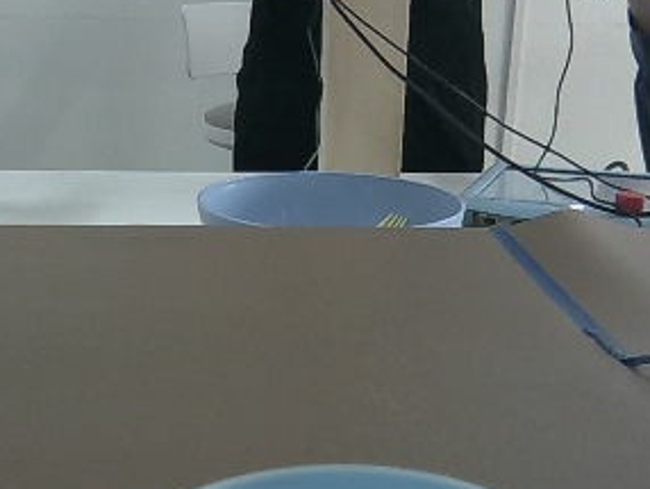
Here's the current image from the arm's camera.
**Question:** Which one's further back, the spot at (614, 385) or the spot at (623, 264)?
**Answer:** the spot at (623, 264)

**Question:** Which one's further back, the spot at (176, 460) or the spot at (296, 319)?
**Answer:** the spot at (296, 319)

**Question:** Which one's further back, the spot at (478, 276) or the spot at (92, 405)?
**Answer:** the spot at (478, 276)

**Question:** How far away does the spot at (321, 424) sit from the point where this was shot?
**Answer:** 40.2 centimetres

